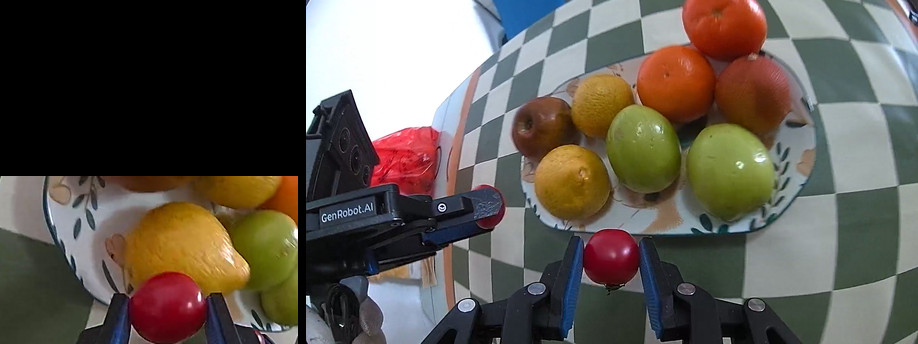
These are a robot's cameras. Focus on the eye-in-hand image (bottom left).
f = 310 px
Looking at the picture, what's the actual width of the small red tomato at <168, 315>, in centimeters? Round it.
3

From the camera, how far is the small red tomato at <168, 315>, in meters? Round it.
0.11

